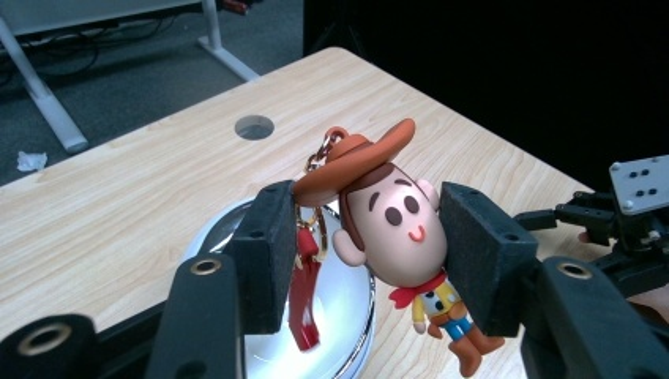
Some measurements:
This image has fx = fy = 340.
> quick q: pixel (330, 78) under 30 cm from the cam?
no
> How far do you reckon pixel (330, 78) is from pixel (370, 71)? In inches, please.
3 in
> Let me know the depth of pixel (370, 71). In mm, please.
558 mm
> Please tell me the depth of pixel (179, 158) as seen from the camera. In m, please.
0.39 m
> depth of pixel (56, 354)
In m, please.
0.05 m
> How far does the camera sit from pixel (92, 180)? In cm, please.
36 cm
